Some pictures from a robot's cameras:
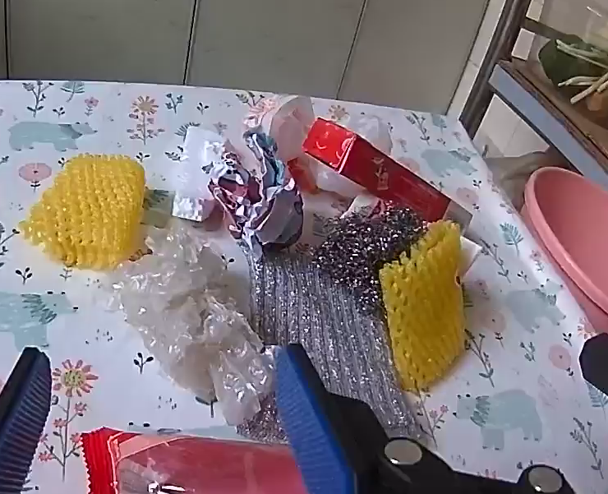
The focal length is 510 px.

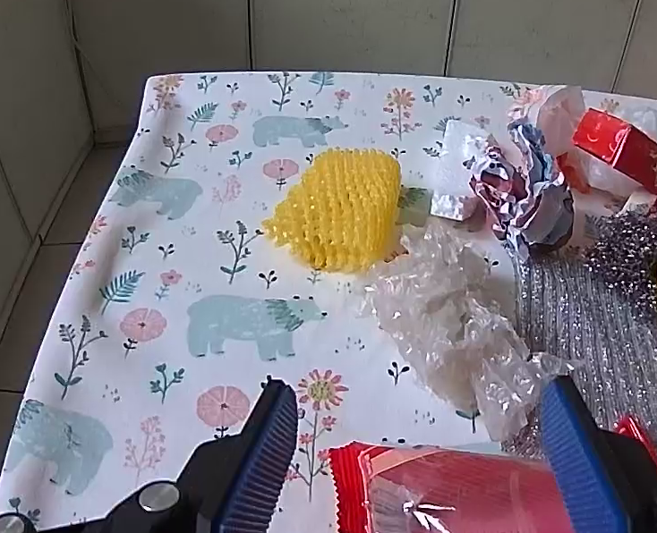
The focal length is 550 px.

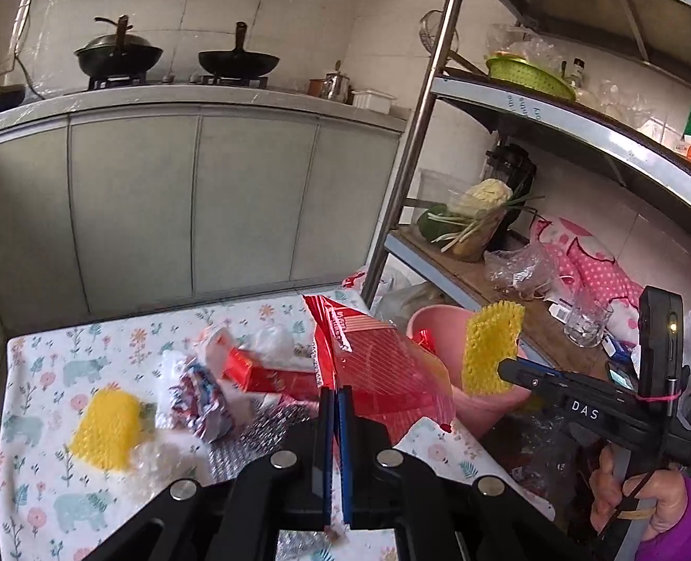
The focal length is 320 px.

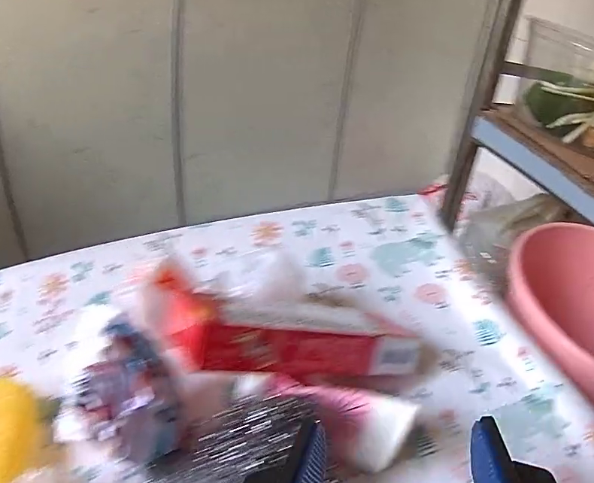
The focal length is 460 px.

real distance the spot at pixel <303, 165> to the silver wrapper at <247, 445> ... 1.01 meters
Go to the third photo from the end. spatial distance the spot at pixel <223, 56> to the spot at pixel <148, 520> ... 1.08 meters
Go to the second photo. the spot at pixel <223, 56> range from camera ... 1.04 meters
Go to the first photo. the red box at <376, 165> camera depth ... 0.29 meters
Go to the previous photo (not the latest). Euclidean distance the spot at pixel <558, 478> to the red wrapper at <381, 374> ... 0.73 meters
